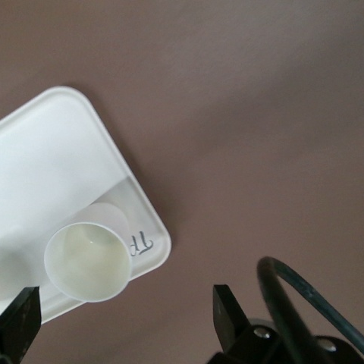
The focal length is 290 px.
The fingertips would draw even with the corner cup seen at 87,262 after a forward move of 154 millimetres.
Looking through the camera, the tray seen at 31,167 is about 314 millimetres away.
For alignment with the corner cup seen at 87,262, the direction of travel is left.
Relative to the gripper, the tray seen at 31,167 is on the left.
